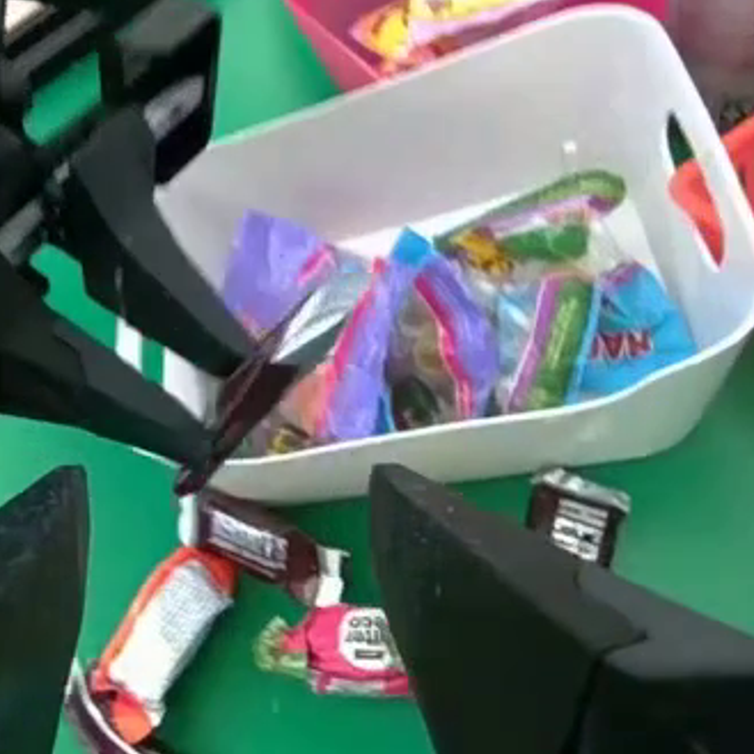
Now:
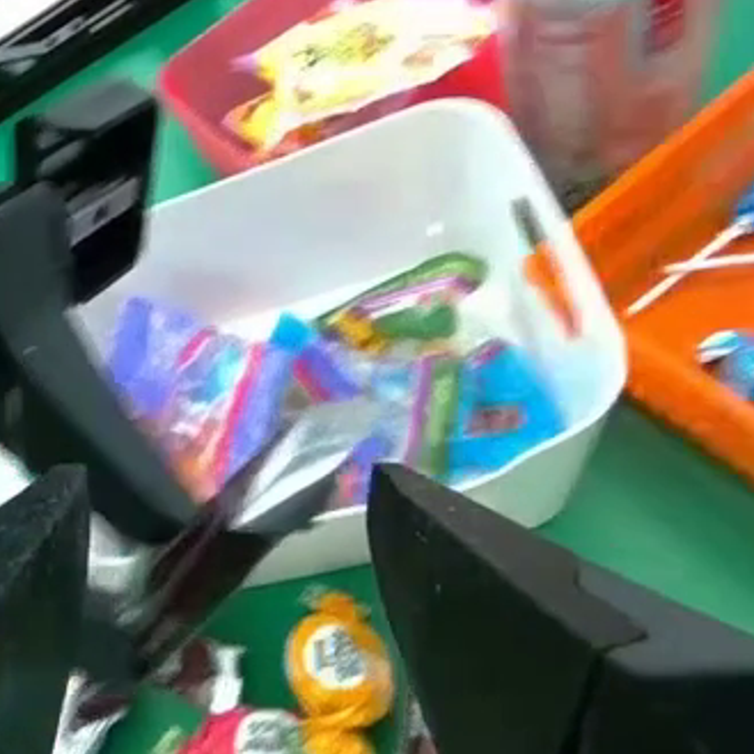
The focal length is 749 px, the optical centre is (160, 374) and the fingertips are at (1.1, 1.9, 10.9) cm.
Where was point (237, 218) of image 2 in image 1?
[361, 135]
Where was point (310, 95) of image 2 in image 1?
[447, 3]
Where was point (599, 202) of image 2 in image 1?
out of view
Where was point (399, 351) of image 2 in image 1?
[524, 272]
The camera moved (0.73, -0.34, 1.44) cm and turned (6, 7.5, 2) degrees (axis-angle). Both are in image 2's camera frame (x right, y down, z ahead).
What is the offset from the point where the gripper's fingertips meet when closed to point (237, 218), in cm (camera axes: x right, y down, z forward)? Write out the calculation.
Match in image 1: (361, 135)
Lens distortion: small, but the point shifts too little to triangulate reliably
Depth by eye ≈ 30.8 cm
Right of the camera = (x - centre x) * depth / focal length = (237 - 160) * 30.8 / 749 = 3.2 cm
Down from the camera = (y - centre y) * depth / focal length = (218 - 374) * 30.8 / 749 = -6.4 cm
Offset = (right, down, depth) - fingertips = (3.2, -6.4, 30.8) - (1.1, 1.9, 10.9) = (2.1, -8.3, 19.9) cm
Would the fingertips close on that exact spot? no
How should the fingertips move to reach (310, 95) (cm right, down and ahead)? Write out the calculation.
Match in image 1: (447, 3)
Lens distortion: small
Corrected for the turn = (447, 3) rotated by (-6, -7.5, -2) degrees = (319, 101)
Disparity in x = 319 - 310 = 9 px, too small to triangulate
Depth by eye ≈ 32.2 cm
Right of the camera = (x - centre x) * depth / focal length = (310 - 160) * 32.2 / 749 = 6.4 cm
Down from the camera = (y - centre y) * depth / focal length = (95 - 374) * 32.2 / 749 = -12.0 cm
Offset = (right, down, depth) - fingertips = (6.4, -12.0, 32.2) - (1.1, 1.9, 10.9) = (5.3, -13.9, 21.3) cm
Would the fingertips close on that exact spot? no
